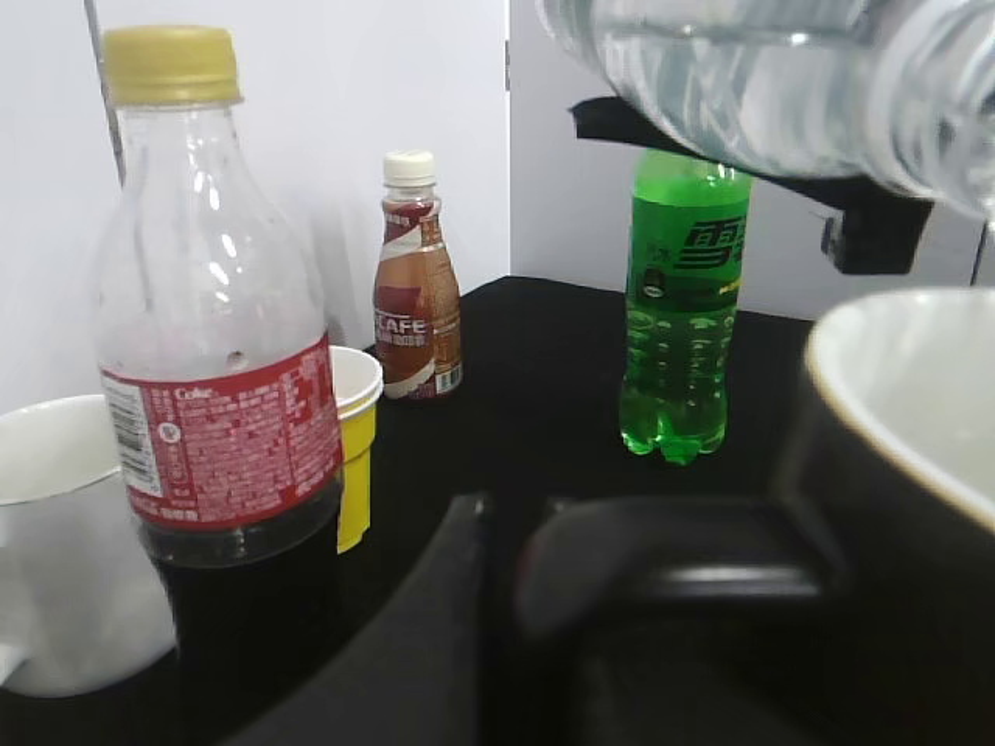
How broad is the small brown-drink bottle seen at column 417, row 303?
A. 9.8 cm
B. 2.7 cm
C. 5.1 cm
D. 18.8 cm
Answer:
C
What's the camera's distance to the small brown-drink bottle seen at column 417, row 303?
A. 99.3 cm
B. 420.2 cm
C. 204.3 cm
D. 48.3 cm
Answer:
D
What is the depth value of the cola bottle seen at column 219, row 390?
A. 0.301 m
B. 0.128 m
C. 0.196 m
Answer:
C
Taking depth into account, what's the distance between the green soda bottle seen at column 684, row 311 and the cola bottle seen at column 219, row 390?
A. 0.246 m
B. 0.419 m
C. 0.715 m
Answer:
A
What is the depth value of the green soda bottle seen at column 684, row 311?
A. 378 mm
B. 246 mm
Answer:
A
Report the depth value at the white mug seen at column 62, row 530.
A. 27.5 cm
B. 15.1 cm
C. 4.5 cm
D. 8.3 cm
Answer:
A
